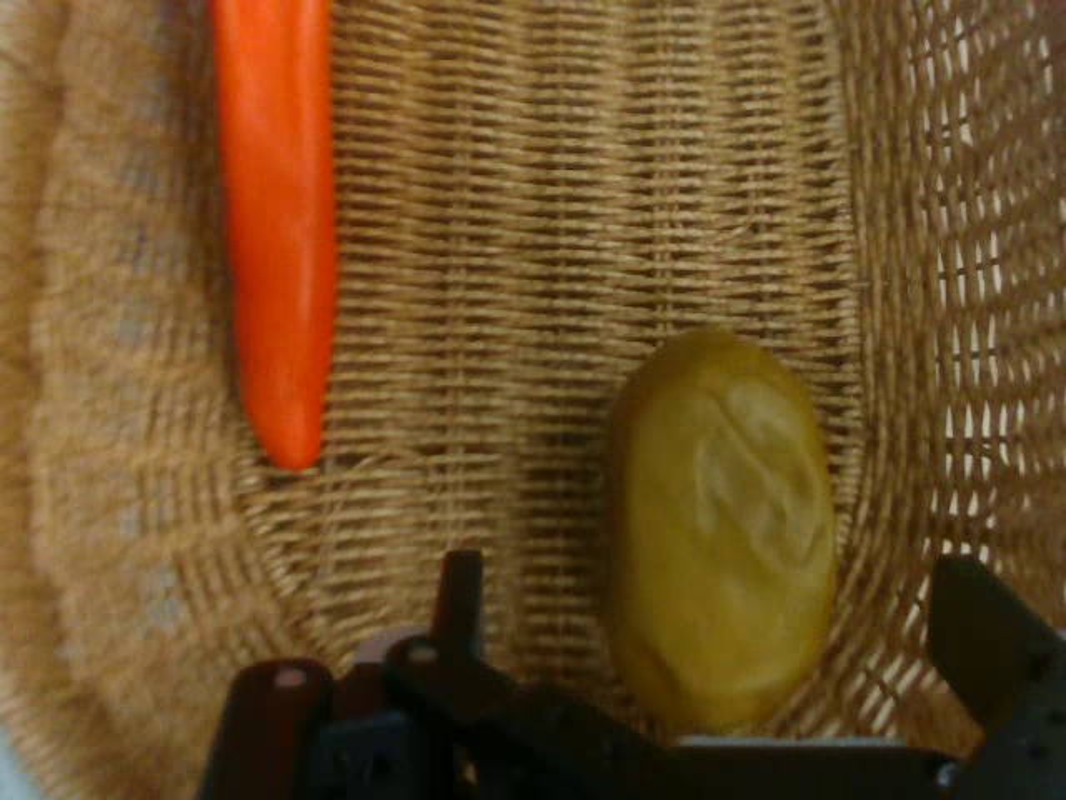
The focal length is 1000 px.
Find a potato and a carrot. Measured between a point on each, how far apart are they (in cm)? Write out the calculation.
Potato: at (720, 524), depth ≈ 22.4 cm
Carrot: at (282, 215), depth ≈ 24.3 cm
Gap across the image ≈ 12.5 cm
Depth gap = 24.3 - 22.4 = 1.9 cm
Straight-line distance = sqrt(gap across the image^2 + depth gap^2) = sqrt(12.5^2 + 1.9^2) = 12.6 cm
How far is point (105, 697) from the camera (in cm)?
21.5
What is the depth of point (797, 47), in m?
0.29
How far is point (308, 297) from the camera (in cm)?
24.5
